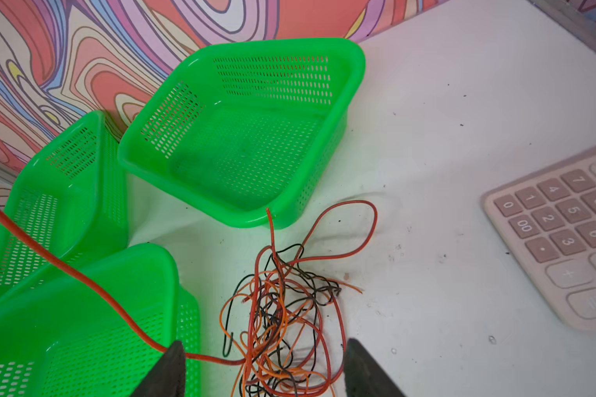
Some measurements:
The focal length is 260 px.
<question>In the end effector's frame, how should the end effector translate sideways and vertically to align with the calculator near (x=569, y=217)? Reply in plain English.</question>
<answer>The gripper should go 264 mm right and 21 mm down.</answer>
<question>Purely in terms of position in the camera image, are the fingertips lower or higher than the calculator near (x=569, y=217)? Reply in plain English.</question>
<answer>In the camera image, the fingertips appear lower than the calculator near (x=569, y=217).</answer>
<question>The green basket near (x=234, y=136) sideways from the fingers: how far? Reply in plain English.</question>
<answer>Close to 42 mm left.</answer>
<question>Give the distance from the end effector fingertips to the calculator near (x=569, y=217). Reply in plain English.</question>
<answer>Around 295 mm, I'd say.</answer>
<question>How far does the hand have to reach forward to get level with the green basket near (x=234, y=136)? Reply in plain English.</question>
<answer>Still 429 mm.</answer>
